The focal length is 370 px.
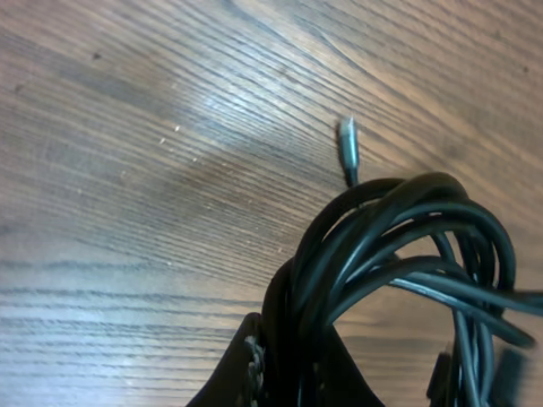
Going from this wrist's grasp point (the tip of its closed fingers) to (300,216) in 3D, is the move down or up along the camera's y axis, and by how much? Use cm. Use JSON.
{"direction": "up", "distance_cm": 2.5}

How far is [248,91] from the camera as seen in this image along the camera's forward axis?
213 millimetres

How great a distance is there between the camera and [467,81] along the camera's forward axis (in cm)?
24.7

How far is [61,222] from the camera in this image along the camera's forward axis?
205mm

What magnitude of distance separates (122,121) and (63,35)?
0.047 m

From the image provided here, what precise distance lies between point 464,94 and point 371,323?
0.592ft

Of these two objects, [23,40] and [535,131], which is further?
[535,131]

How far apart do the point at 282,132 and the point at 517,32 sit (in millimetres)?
187

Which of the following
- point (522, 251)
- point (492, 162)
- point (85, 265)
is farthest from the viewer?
point (522, 251)

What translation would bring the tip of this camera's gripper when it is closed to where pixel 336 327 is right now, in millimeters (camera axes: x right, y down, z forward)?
(43, 57, 173)

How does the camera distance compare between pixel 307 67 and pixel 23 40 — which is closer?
pixel 23 40

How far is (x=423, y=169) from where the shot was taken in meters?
0.254

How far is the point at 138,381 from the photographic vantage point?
23.9 centimetres

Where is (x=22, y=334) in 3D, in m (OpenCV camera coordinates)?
(-0.140, 0.074, 0.214)

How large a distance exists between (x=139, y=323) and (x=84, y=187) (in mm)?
89

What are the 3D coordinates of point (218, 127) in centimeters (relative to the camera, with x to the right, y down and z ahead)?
(-3.0, -4.4, 21.3)

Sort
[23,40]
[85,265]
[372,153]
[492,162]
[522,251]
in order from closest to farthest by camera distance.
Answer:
[23,40] → [85,265] → [372,153] → [492,162] → [522,251]

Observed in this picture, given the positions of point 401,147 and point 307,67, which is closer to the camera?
point 307,67

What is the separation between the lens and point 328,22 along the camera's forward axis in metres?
0.214

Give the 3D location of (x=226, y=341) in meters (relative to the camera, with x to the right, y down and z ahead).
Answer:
(-0.030, 0.093, 0.248)

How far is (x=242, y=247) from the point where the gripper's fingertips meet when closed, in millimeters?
142

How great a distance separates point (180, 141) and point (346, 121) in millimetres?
103

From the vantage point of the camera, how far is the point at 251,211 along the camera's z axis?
0.230 metres

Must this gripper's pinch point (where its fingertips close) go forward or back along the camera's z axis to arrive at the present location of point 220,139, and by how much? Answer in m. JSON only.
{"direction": "forward", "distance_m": 0.120}

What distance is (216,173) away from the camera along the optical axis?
22.0 centimetres

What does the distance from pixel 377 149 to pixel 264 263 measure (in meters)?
0.106

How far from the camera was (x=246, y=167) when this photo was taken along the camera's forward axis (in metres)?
0.223
